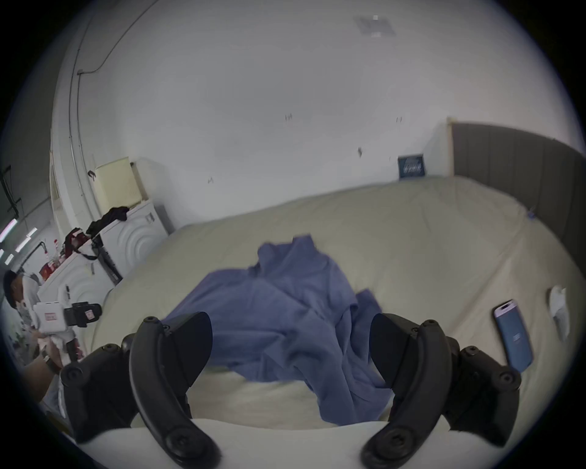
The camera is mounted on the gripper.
What's the camera depth reading for the shirt near [285, 321]? A rough figure will do. Reply in plain English.
The depth at the shirt near [285, 321] is 286 millimeters.

Tell me the distance from the viewpoint to pixel [160, 159]. A rough figure will do. Reply in plain English.
The z-distance from the camera to pixel [160, 159] is 1055 millimeters.

pixel [275, 247] further than 1200 millimeters from cam
Nope

Which is farther out, pixel [250, 108] or pixel [250, 358]? Reply in plain English.
Of the two, pixel [250, 108] and pixel [250, 358], the farther is pixel [250, 108].

